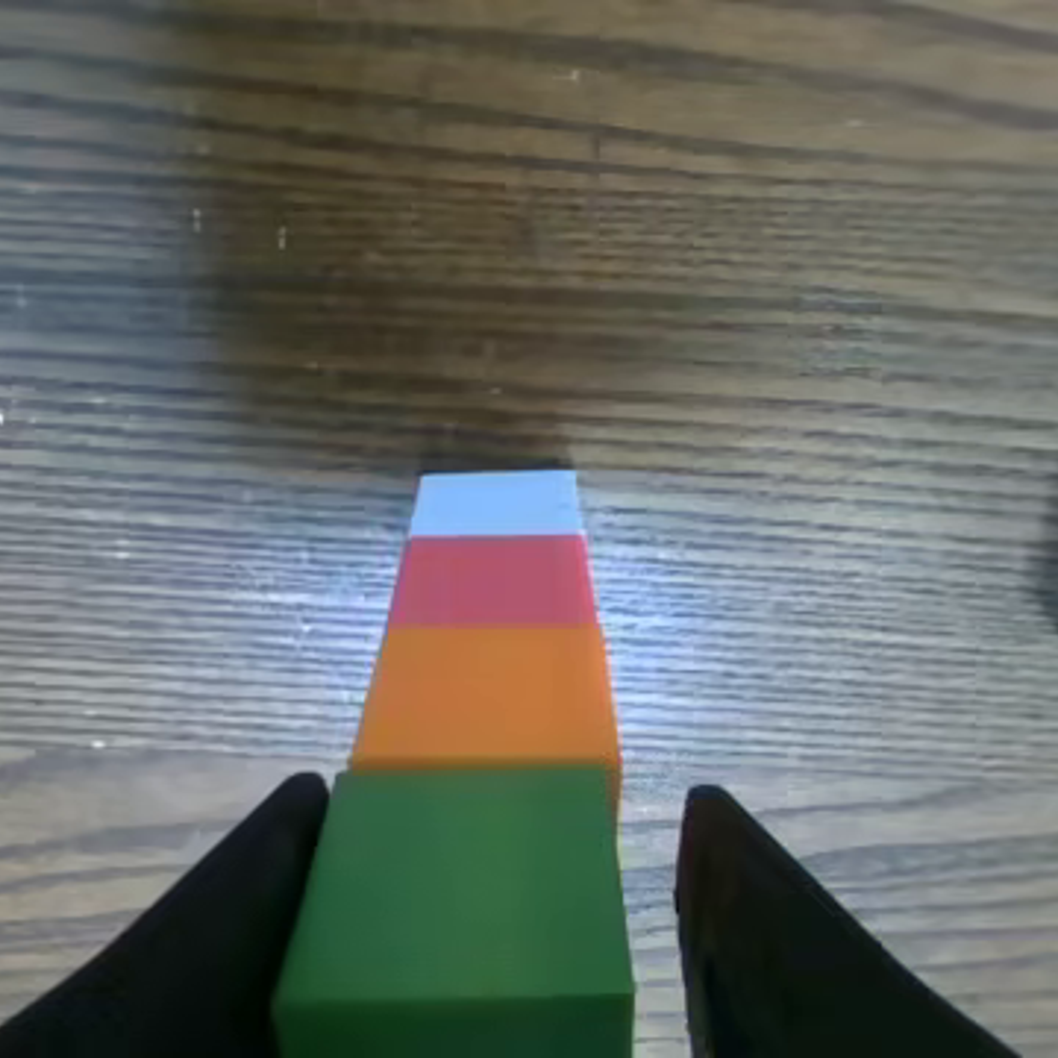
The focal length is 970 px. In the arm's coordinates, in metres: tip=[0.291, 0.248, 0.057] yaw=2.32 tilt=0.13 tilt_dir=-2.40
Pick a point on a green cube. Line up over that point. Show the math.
Green cube: at (456, 956)
Going straight down, the gripper lands at: (509, 564)
Offset right in the image ≈ -0.003 m
Offset up in the image ≈ 0.011 m (as if seen from straight overhead; perspective puts the point's pixel below the landing spot)
Image right, in the arm's axes = (cos(yaw), sin(yaw)) = (cos(2.32), sin(2.32)) = (-0.681, 0.732)
Image up, in the arm's axes = (-sin(yaw), cos(yaw)) = (-0.732, -0.681)
Move = offset right * image right + offset up * image up = -0.003 * (-0.681, 0.732) + 0.011 * (-0.732, -0.681) = (-0.006, -0.010) m
Target = tip + move = (0.291, 0.248) + (-0.006, -0.010) = (0.285, 0.238) m
Length of the move = sqrt((-0.006)^2 + (-0.010)^2) = 0.012 m
Lined up before the move (within 0.02 m)? 0.012 < 0.02, so yes
